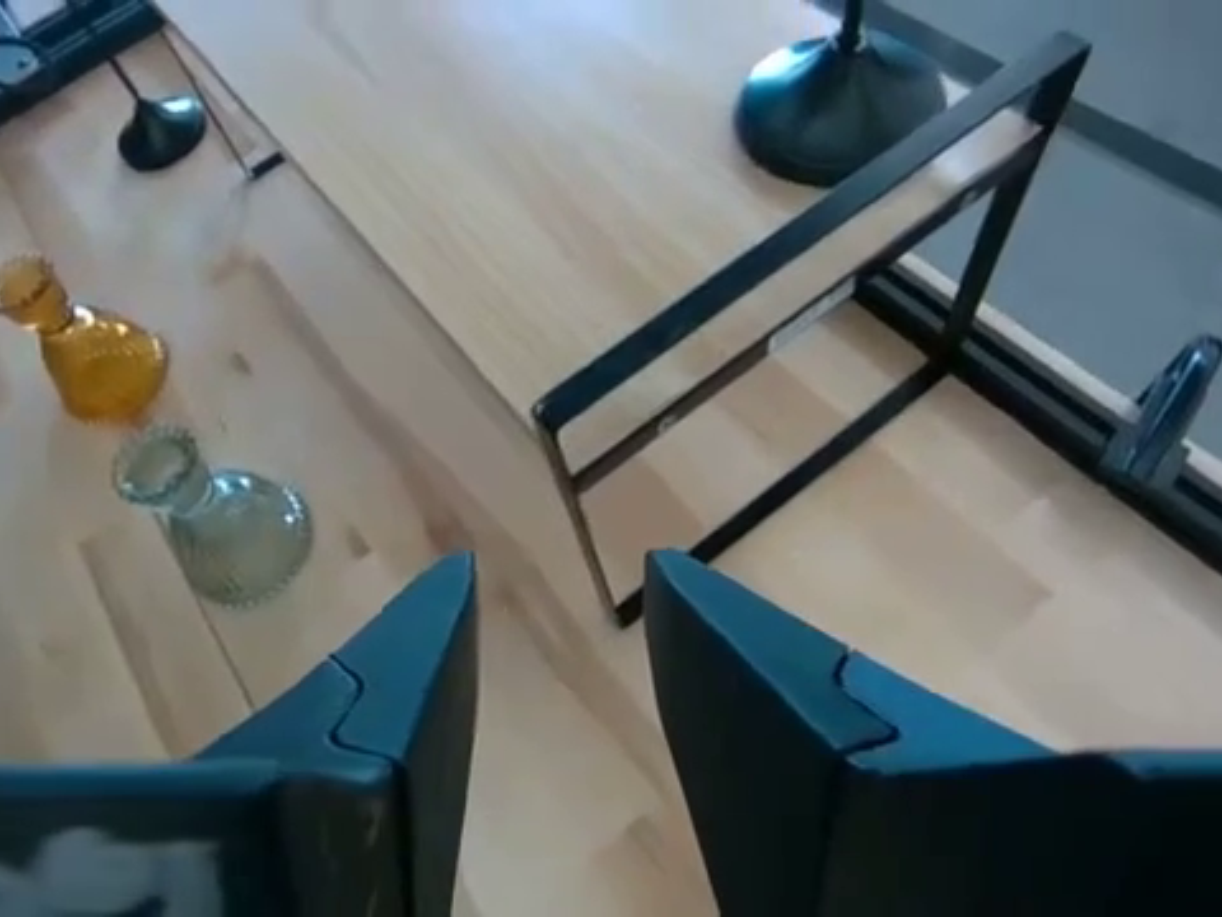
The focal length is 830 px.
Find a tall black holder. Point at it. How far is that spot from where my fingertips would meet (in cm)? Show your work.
Where the fingertips would meet: pixel (579, 597), depth ≈ 10.9 cm
Tall black holder: pixel (841, 92), depth ≈ 27.2 cm
Ahead = object depth - fingertip depth = 27.2 - 10.9 = 16.3 cm
Right of the fingertips ≈ 10.3 cm
Down from the fingertips ≈ -13.8 cm
Distance = √(ahead² + right² + down²) = √(16.3² + 10.3² + (-13.8)²) = 23.7 cm
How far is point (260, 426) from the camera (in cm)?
46.5
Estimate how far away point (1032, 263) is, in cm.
133.3
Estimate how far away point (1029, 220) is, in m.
1.373
